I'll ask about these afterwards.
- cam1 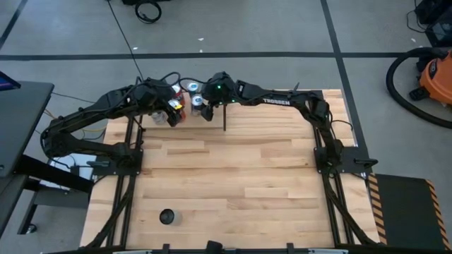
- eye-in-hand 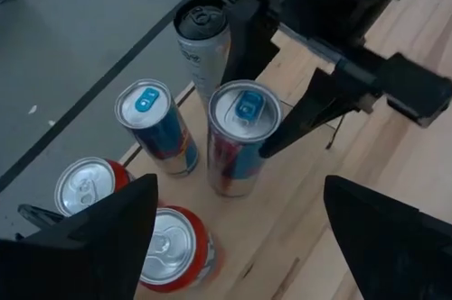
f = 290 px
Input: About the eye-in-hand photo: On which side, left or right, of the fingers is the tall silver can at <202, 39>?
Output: left
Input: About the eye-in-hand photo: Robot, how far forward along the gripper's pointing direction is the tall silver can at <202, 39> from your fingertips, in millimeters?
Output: 178
